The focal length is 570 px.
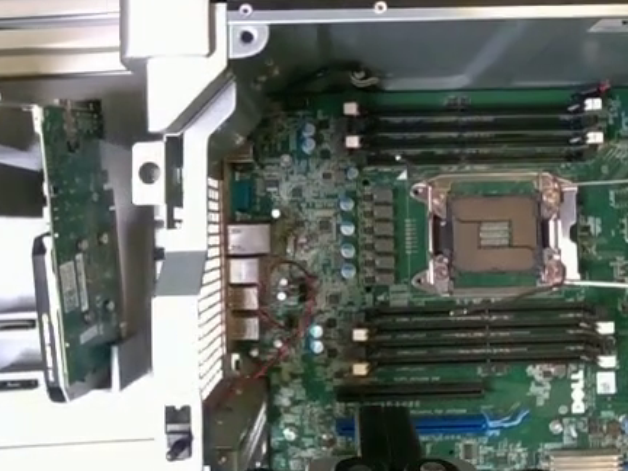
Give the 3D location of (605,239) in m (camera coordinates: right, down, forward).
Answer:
(0.184, 0.002, 0.352)

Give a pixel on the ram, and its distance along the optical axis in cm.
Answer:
(74, 247), 31.5 cm

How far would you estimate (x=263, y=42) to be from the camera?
0.692ft

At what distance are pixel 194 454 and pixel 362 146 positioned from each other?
205 mm

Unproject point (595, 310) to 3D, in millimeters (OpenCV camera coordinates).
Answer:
(168, 45, 336)

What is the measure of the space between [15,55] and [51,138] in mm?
134

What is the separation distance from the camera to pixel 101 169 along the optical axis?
34.5 centimetres

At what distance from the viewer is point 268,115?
0.361 metres

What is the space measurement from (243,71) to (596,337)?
0.266m

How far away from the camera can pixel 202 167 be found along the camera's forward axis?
226 mm

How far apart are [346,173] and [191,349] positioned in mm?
178

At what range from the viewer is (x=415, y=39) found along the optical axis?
10.17 inches

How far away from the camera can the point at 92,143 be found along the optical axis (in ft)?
1.096

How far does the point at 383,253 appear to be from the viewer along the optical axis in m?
0.357

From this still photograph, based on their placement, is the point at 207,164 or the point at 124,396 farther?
the point at 124,396

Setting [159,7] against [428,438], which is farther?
[428,438]

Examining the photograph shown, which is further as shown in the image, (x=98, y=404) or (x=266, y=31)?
(x=98, y=404)

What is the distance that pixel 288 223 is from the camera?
0.361 meters

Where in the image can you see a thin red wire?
(282, 351)
